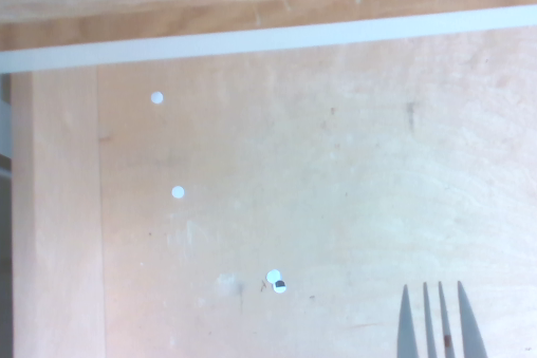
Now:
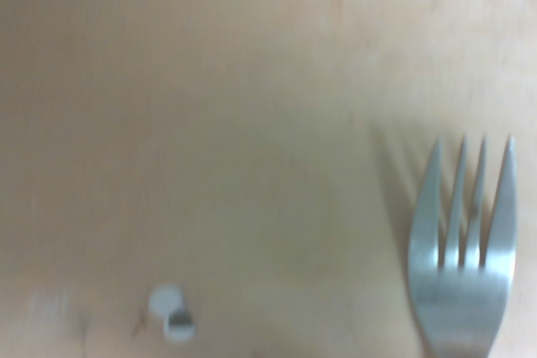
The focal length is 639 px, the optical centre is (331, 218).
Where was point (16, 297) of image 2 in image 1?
[212, 278]
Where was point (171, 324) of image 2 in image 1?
[276, 285]
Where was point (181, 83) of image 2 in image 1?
[275, 186]
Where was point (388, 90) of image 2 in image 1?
[361, 183]
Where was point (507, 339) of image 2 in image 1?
[417, 285]
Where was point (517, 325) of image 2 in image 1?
[421, 279]
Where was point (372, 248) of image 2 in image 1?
[358, 250]
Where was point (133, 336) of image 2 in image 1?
[261, 291]
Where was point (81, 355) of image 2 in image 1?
[240, 300]
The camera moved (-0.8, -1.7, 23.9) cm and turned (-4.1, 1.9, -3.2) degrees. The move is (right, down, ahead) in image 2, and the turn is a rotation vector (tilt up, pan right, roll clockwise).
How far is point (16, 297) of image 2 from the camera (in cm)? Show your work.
Same point in image 1: (212, 278)
Lens distortion: small
With the camera's turn undone = (212, 278) rotated by (4.1, -1.9, 3.2) degrees = (189, 225)
Parallax in x = 189 - 16 = 173 px
Pixels from centre = 189 - 331 = -142 px
Depth = (focal length * move right - pixels from centre * move ahead) / parallax = (639 * (-0.8) - (-142) * 23.9) / 173 = (-511.2 - (-3393.8)) / 173 = 2882.6 / 173 = 16.7 cm
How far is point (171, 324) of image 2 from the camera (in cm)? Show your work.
Same point in image 1: (276, 285)
Lens distortion: small
With the camera's turn undone = (276, 285) rotated by (4.1, -1.9, 3.2) degrees = (253, 235)
Parallax in y = 235 - 324 = -89 px
Pixels from centre = 235 - 218 = 17 px
Depth = (focal length * move down - pixels from centre * move ahead) / parallax = (639 * (-1.7) - 17 * 23.9) / (-89) = (-1086.3 - 406.3) / (-89) = -1492.6 / (-89) = 16.8 cm
